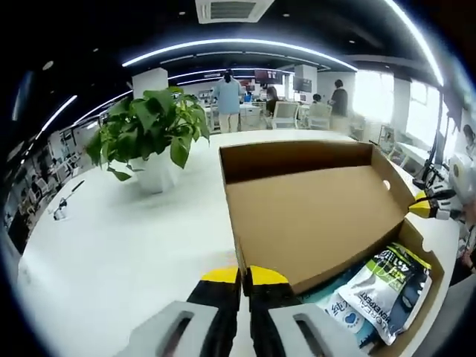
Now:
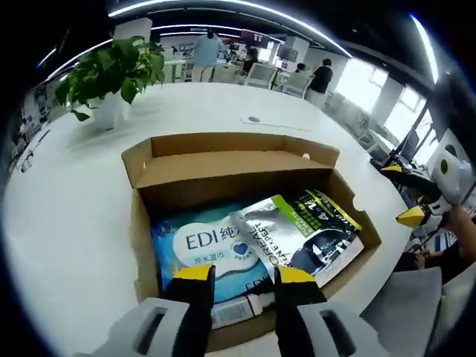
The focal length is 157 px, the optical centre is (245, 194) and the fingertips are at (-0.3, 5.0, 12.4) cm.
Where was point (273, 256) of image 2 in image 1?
[378, 317]
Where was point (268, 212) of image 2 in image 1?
[367, 280]
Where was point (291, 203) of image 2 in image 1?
[381, 265]
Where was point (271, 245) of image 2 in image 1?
[374, 308]
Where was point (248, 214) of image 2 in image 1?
[353, 287]
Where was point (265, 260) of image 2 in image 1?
[372, 320]
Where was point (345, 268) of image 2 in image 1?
[422, 305]
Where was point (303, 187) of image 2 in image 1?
[385, 244]
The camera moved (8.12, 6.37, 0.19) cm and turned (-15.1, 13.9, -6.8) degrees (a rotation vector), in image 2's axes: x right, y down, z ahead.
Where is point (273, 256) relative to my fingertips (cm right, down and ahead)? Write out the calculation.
Match in image 1: (378, 317)
Lens distortion: too large to triangulate
Depth ~ 15.2 cm
Right of the camera ~ 2.9 cm
Down from the camera ~ 6.5 cm
Offset = (right, down, depth) - fingertips = (2.9, 6.5, 15.2) - (-0.3, 5.0, 12.4) = (3.2, 1.5, 2.8) cm
If I closed now, would that point be between the fingertips? no
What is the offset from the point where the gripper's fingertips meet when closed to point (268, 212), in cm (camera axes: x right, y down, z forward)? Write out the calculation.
Match in image 1: (367, 280)
Lens distortion: too large to triangulate
Depth ~ 19.5 cm
Right of the camera = (x - centre x) * depth / focal length = (268 - 245) * 19.5 / 157 = 2.9 cm
Down from the camera = (y - centre y) * depth / focal length = (212 - 194) * 19.5 / 157 = 2.2 cm
Offset = (right, down, depth) - fingertips = (2.9, 2.2, 19.5) - (-0.3, 5.0, 12.4) = (3.2, -2.8, 7.1) cm
If I closed now, would that point be between the fingertips? no
